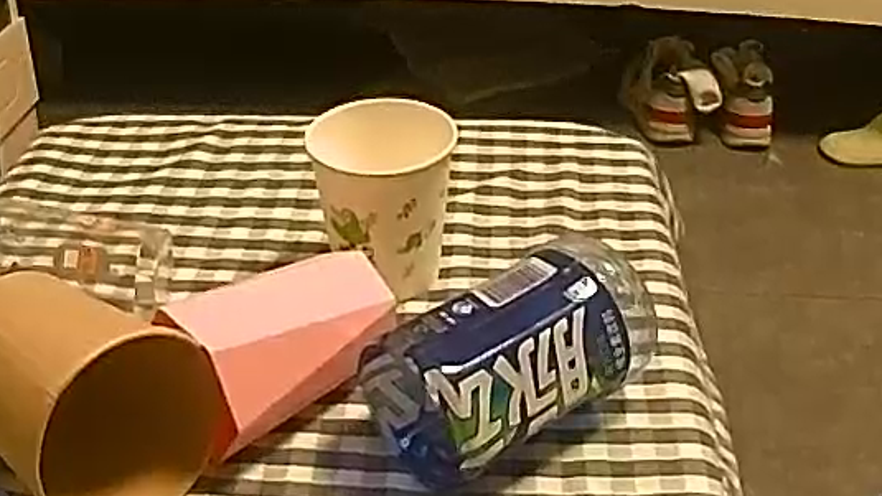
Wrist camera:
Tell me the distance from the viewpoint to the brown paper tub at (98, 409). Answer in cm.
40.5 centimeters.
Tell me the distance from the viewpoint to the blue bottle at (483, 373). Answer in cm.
36.5 centimeters.
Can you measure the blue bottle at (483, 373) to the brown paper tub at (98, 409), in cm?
16.7 centimeters.
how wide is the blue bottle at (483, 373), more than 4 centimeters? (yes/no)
Yes.
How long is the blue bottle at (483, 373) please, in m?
0.121 meters.
